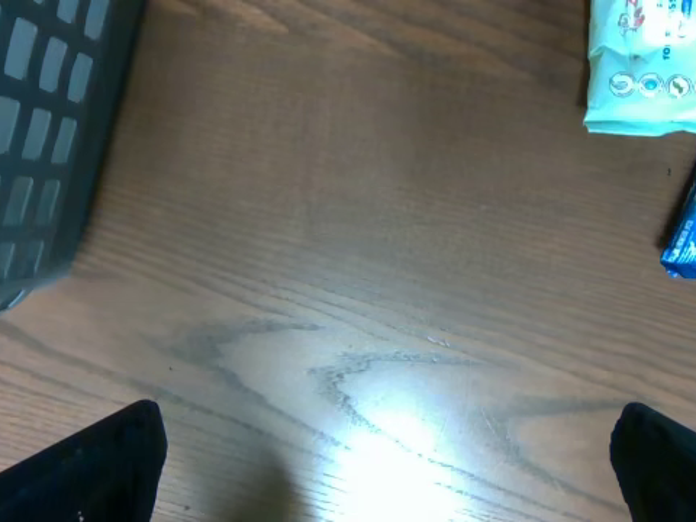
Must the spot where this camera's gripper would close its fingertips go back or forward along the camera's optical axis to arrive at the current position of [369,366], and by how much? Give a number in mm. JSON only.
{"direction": "forward", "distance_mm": 216}

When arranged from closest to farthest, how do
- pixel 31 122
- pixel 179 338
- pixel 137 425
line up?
pixel 137 425, pixel 31 122, pixel 179 338

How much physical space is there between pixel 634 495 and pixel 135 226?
12.44 inches

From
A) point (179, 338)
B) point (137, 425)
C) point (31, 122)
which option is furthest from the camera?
point (179, 338)

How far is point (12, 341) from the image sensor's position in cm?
33.8

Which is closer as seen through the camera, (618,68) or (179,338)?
(618,68)

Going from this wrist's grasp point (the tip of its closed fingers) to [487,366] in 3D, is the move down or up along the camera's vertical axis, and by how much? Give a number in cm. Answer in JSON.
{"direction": "down", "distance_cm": 3.5}

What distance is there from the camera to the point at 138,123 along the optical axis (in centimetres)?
32.0

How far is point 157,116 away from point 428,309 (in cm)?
21.8

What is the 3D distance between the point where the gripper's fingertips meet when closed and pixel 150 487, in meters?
0.05

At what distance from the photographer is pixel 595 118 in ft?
0.86

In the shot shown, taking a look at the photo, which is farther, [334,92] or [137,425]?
[334,92]

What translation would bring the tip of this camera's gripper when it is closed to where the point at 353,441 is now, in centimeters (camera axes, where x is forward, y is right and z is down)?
(21.9, -0.3, 8.7)

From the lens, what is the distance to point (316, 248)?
31.1 centimetres

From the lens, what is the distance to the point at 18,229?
26.3 cm

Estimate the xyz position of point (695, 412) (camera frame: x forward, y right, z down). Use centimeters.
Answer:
(28.7, 22.6, 9.9)

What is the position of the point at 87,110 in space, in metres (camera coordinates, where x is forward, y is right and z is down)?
(0.289, -0.153, -0.089)

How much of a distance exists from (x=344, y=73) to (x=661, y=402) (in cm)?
29.7

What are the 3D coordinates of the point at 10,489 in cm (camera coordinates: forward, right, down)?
(6.6, -4.5, 3.1)

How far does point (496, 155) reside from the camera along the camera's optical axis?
29.5 centimetres

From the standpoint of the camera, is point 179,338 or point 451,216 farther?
point 179,338

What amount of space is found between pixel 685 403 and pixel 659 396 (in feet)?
0.06

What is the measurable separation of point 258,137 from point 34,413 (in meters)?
0.25

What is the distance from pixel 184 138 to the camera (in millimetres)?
317

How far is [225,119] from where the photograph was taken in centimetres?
31.4

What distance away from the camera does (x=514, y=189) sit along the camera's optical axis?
0.967ft

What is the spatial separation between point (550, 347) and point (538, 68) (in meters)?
0.18
